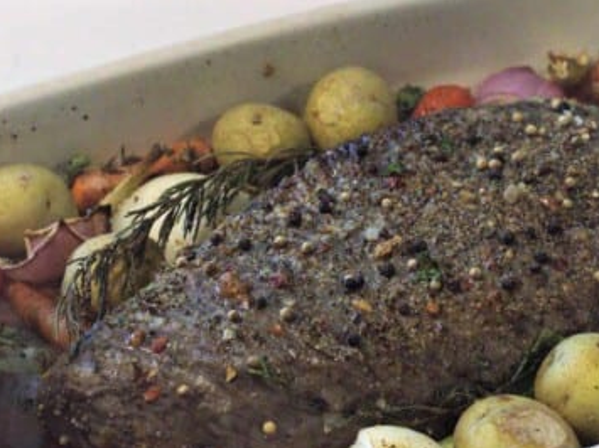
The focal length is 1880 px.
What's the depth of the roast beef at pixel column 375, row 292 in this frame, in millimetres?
Around 653 millimetres.
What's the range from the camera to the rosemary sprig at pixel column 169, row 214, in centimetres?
Around 69.2 centimetres.
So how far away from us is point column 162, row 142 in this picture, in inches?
Around 29.8 inches.
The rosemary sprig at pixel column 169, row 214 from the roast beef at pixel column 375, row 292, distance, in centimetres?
Around 9.0 centimetres.
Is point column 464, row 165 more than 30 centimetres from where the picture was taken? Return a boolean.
True
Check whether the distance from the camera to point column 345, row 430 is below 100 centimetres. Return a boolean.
True
